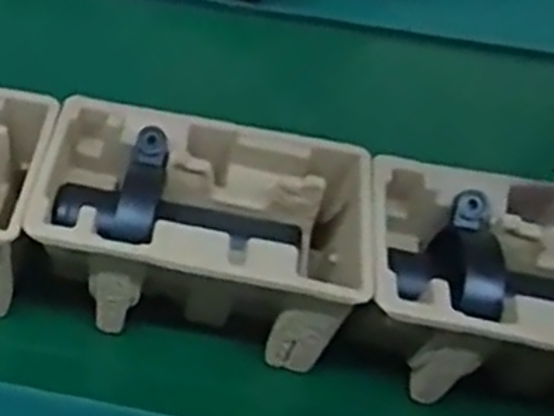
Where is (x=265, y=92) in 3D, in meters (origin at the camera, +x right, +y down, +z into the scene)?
(-0.020, -0.148, 1.097)

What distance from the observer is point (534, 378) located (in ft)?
2.029

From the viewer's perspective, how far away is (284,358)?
1.980 ft

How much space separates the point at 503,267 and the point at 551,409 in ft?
0.381

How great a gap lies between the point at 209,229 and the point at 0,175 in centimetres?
16.6

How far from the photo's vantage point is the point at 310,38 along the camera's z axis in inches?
40.76

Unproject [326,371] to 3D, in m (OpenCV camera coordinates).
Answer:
(0.032, 0.119, 0.621)

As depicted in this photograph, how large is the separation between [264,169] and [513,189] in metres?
0.174

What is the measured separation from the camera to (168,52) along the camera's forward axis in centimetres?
106.1

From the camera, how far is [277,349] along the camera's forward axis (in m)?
0.597

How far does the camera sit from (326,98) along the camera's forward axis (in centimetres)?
110.1

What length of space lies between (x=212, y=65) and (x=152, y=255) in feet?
1.952

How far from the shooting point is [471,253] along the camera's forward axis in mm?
604

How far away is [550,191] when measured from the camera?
0.639 m

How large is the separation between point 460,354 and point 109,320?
0.236 m

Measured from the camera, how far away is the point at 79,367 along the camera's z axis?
587 millimetres

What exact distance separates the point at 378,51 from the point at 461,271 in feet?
1.700

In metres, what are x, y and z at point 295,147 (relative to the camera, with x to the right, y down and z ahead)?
(0.010, -0.044, 0.619)
